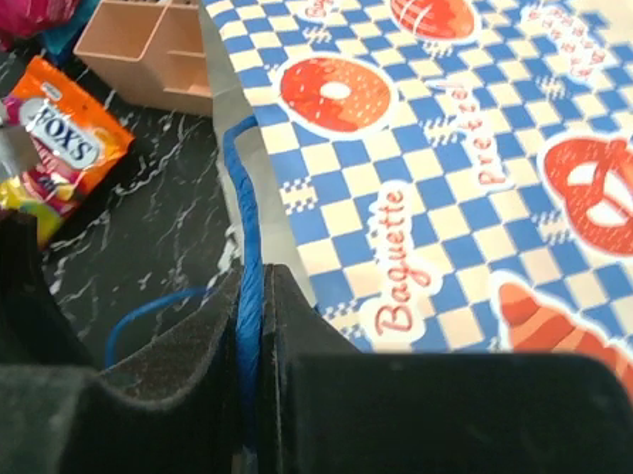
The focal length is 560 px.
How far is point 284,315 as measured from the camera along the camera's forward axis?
0.353 feet

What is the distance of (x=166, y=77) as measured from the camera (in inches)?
20.26

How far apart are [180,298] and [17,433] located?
470mm

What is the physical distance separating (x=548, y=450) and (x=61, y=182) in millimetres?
558

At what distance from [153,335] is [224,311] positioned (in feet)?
1.313

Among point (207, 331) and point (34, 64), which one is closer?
point (207, 331)

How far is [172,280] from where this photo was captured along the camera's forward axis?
0.497 meters

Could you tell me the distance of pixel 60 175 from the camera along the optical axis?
20.60 inches

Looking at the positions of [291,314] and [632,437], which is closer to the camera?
[632,437]

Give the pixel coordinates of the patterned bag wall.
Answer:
(471, 148)

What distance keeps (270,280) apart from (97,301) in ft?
1.406

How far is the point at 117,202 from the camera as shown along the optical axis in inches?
21.46

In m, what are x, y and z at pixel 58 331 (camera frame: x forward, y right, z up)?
(0.338, -0.159, -0.058)

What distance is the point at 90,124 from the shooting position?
1.746ft

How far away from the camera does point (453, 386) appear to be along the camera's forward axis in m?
0.034

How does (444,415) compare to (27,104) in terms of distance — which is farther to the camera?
(27,104)

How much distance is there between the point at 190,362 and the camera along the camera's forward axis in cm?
8.4

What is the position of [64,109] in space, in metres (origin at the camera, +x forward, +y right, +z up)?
(0.534, -0.250, 0.126)
